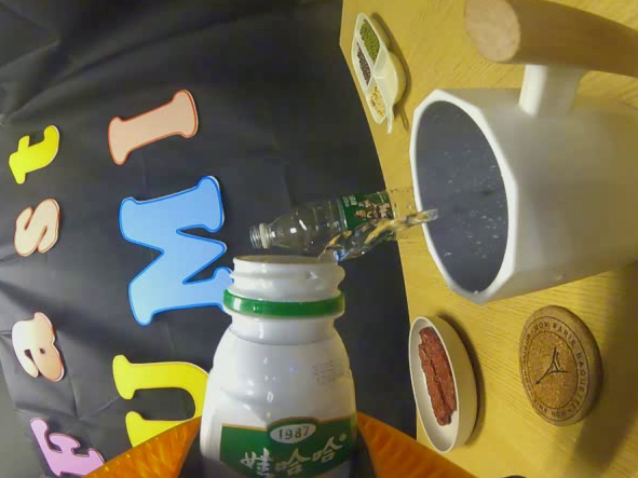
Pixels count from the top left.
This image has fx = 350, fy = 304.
Is the bottle near [279, 425] less than 40 mm away from where the picture was taken? True or false? false
I'd like the distance from the camera to pixel [25, 400]. Report lengths in mm. Digits only. 671
Estimate the camera's range to pixel [498, 364]. Report lengths in mm. Digits only. 271
Distance between pixel [90, 336] and the bottle near [279, 425] please
Report lengths in mm. Digits only. 839
What is the distance between the camera and pixel [304, 465]? Report lengths in mm. Digits only. 85
What's the depth to pixel [12, 363]? Report lengths in mm. Digits only. 692
Between pixel [90, 336] and pixel [286, 432], which is at greater depth? pixel [90, 336]
How far is pixel [14, 119] away from pixel [12, 363]? Report lengths in mm. Digits only. 914
